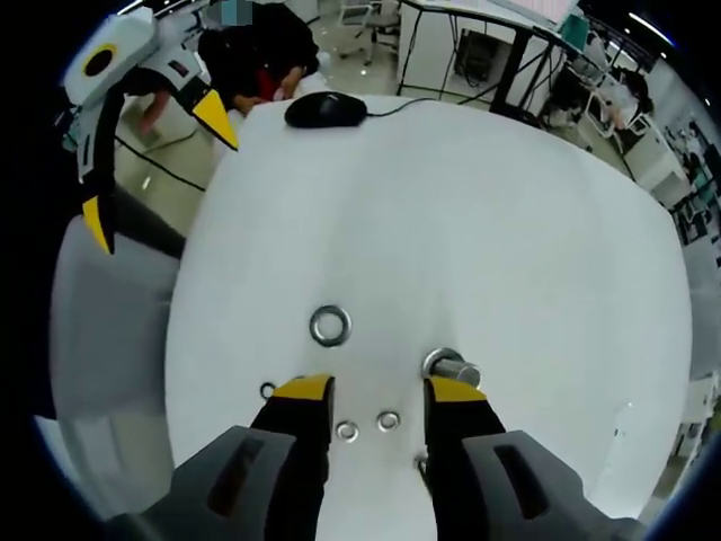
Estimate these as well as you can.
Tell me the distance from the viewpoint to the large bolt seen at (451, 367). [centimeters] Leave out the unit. 13.4
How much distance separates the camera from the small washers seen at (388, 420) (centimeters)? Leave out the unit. 16.7
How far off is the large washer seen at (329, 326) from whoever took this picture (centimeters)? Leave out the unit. 19.0
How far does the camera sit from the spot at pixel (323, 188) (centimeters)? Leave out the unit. 22.8
